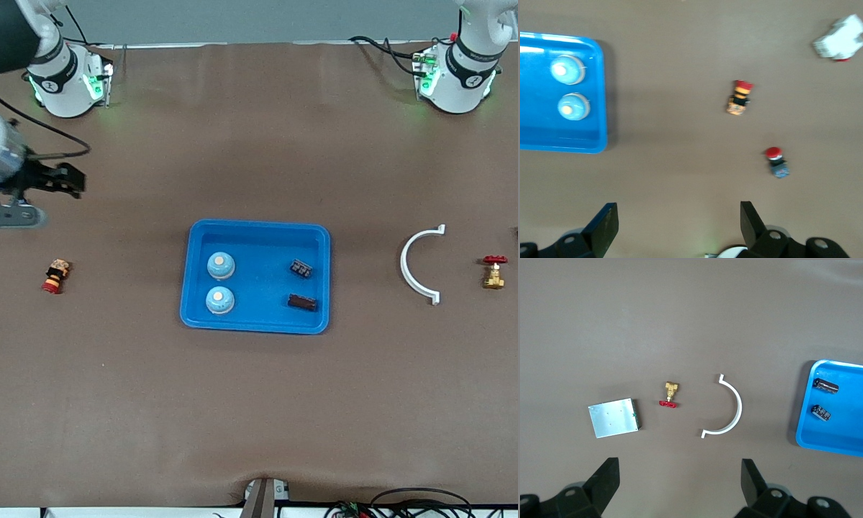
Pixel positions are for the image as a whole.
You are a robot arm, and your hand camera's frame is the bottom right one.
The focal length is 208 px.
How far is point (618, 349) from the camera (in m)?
0.615
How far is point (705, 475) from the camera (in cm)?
65.8
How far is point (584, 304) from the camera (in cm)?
60.1
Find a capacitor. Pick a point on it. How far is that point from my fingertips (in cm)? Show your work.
Where the fingertips would meet: pixel (680, 470), depth ≈ 16.4 cm
Capacitor: pixel (825, 385), depth ≈ 59.3 cm
Ahead = object depth - fingertip depth = 59.3 - 16.4 = 42.9 cm
Right of the fingertips ≈ 39.1 cm
Down from the fingertips ≈ -7.9 cm
Total distance = √(ahead² + right² + down²) = √(42.9² + 39.1² + (-7.9)²) = 58.6 cm
